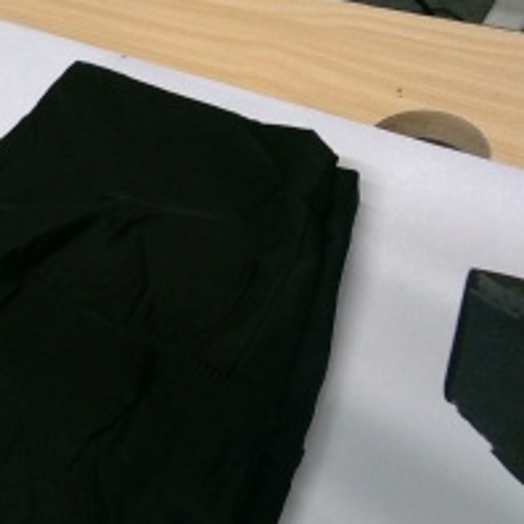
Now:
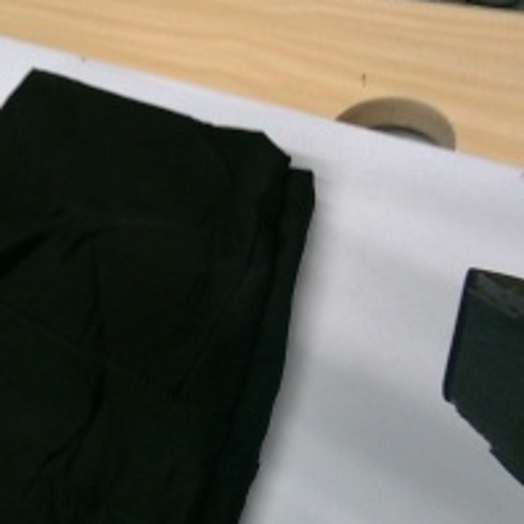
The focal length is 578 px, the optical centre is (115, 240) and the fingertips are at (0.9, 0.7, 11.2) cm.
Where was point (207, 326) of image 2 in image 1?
[257, 313]
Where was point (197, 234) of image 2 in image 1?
[244, 225]
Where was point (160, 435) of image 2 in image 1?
[210, 416]
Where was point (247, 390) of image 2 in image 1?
[294, 378]
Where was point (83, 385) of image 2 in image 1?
[131, 365]
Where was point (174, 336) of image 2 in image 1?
[225, 321]
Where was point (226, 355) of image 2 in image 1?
[275, 342]
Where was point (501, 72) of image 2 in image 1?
out of view
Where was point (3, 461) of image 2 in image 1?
[47, 438]
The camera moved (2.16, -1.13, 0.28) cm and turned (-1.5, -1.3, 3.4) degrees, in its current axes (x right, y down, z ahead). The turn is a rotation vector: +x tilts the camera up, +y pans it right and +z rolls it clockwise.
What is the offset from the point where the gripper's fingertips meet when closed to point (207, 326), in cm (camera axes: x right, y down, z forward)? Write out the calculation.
In image 1: (257, 313)
Lens distortion: small
Without the rotation = (257, 313) rotated by (1.5, 1.3, -3.4) degrees = (274, 289)
Parallax in x = 274 - 207 = 67 px
Pixels from centre = 274 - 115 = 159 px
Depth = (focal length · move right - pixels from centre · move ahead) / parallax = (578 · 2.16 - 159 · 0.28) / 67 = (1248.48 - 44.52) / 67 = 1203.96 / 67 = 18.0 cm
Right of the camera = (x - centre x) · depth / focal length = (207 - 115) · 18.0 / 578 = 2.9 cm
Down from the camera = (y - centre y) · depth / focal length = (326 - 240) · 18.0 / 578 = 2.7 cm
From the fingertips = (right, down, depth) - fingertips = (2.9, 2.7, 18.0) - (0.9, 0.7, 11.2) = (2.0, 2.0, 6.8) cm
Between the fingers? no
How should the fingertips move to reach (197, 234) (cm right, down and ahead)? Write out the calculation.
In image 1: (244, 225)
Lens distortion: small
Without the rotation = (244, 225) rotated by (1.5, 1.3, -3.4) degrees = (256, 202)
Parallax in x = 256 - 197 = 59 px
Pixels from centre = 256 - 115 = 141 px
Depth = (focal length · move right - pixels from centre · move ahead) / parallax = (578 · 2.16 - 141 · 0.28) / 59 = (1248.48 - 39.48) / 59 = 1209 / 59 = 20.5 cm
Right of the camera = (x - centre x) · depth / focal length = (197 - 115) · 20.5 / 578 = 2.9 cm
Down from the camera = (y - centre y) · depth / focal length = (234 - 240) · 20.5 / 578 = -0.2 cm
From the fingertips = (right, down, depth) - fingertips = (2.9, -0.2, 20.5) - (0.9, 0.7, 11.2) = (2.0, -0.9, 9.3) cm
Between the fingers? no
